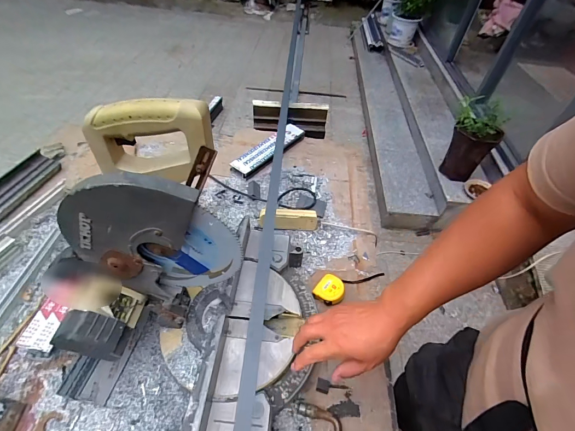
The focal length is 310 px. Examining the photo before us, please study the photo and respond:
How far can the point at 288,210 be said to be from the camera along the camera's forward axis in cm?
87.4

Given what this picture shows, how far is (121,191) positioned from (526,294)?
29.67 inches

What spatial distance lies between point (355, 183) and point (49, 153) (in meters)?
1.023

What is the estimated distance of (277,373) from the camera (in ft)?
1.884

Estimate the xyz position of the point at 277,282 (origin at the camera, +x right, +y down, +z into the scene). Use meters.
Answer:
(-0.024, 0.152, 0.699)

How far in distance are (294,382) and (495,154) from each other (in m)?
1.707

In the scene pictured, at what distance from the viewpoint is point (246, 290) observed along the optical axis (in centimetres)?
69.1

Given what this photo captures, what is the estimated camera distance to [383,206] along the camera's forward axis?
1993 mm

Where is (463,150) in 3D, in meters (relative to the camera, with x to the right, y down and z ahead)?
(0.928, -0.342, 1.623)

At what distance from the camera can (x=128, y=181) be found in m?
0.362

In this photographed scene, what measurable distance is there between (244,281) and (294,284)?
0.384 feet

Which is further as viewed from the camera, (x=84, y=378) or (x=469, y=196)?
(x=469, y=196)

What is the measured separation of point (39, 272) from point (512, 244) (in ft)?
3.157

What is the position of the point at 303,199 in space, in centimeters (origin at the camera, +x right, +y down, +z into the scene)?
(5.0, -4.9, 97.3)

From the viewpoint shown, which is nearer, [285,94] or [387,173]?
[387,173]

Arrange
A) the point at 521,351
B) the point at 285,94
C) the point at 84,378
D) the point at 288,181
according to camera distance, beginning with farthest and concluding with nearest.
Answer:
the point at 285,94 → the point at 288,181 → the point at 84,378 → the point at 521,351

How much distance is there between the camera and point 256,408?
53.5cm

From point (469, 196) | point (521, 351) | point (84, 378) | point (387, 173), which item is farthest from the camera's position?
point (387, 173)

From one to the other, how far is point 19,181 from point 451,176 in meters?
1.955

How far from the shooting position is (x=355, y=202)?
98.3 cm

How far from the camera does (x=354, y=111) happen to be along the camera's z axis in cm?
270.0

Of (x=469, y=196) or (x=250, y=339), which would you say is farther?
(x=469, y=196)

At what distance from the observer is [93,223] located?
0.415 meters
